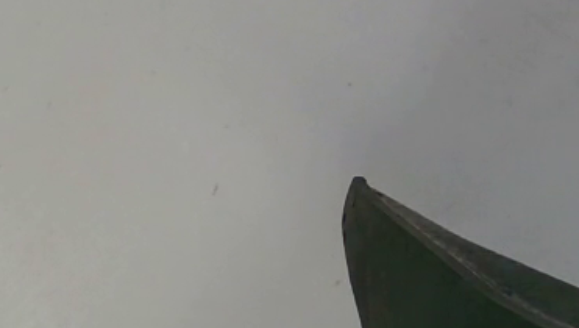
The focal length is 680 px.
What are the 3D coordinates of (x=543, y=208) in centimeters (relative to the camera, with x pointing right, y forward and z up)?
(12.2, 36.2, -2.1)

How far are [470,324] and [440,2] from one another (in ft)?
0.986

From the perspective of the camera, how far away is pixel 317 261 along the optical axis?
0.347 m

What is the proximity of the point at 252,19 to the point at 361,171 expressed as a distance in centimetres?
9.8

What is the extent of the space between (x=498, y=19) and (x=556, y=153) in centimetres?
7.4

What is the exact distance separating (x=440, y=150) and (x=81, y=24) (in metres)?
0.200

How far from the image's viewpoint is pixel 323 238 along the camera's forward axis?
1.144ft

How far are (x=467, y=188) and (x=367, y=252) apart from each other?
0.231 metres

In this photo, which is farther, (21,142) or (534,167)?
(534,167)

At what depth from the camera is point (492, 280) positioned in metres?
0.100

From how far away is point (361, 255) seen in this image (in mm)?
142

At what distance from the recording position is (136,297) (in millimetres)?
335

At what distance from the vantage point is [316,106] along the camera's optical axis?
0.358 metres

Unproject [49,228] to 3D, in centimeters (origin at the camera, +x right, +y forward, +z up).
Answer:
(-12.4, 33.5, -3.4)

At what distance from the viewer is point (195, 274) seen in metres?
0.340

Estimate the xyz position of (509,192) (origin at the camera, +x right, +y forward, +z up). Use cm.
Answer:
(10.6, 36.1, -1.3)

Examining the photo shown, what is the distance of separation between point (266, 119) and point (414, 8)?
99mm

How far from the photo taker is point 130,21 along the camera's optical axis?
1.163 feet

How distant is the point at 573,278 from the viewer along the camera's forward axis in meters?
0.358
